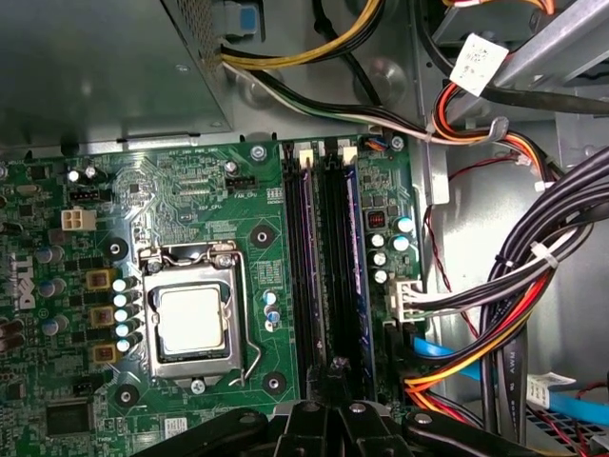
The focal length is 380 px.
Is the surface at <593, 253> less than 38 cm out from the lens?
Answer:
yes
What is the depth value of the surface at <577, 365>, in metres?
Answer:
The camera is 0.218 m from the surface at <577, 365>.
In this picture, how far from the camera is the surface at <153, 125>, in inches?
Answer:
Estimated at 7.3 in.
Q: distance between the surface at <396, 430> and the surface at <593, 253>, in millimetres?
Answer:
Somewhere around 196 mm.
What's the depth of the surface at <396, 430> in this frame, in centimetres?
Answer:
Around 9.7 cm.
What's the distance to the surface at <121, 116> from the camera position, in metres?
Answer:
0.170 m.
